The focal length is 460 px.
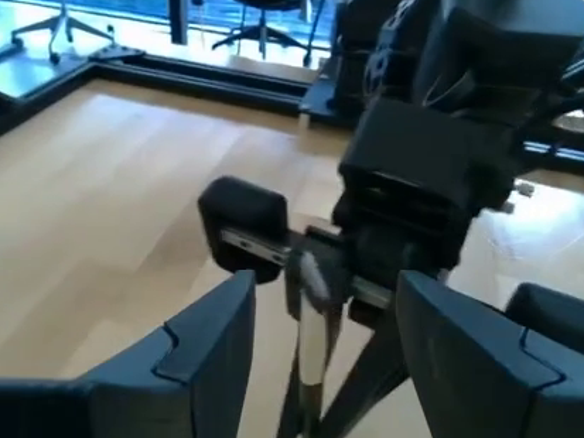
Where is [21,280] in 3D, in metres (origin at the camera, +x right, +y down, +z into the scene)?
(-0.204, 0.046, 0.336)

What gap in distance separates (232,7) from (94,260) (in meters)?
2.804

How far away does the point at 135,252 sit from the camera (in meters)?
0.372

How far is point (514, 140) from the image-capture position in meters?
0.196

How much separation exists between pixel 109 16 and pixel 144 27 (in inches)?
10.19

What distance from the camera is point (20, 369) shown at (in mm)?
282

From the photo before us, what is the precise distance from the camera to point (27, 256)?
0.356 meters

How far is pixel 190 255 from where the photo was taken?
0.377m

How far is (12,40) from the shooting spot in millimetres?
2769

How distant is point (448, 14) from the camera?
0.665 feet

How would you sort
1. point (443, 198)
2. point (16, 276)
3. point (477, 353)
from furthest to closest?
point (16, 276), point (443, 198), point (477, 353)

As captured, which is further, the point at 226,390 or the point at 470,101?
the point at 470,101

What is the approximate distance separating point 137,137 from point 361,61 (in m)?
0.267

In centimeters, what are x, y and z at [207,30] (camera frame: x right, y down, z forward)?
(-52.7, -116.9, 279.1)

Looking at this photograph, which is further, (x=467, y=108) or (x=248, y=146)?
(x=248, y=146)

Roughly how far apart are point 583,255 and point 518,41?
322 millimetres

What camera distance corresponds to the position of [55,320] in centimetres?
31.4

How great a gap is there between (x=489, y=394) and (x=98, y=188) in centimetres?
42.9

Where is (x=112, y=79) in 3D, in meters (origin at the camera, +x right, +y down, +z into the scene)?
(-0.249, -0.193, 0.619)

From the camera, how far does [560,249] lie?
43.7 centimetres

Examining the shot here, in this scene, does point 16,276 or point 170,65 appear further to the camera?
point 170,65

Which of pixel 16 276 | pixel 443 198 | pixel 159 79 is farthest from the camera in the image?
pixel 159 79

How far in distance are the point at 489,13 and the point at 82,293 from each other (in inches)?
12.24
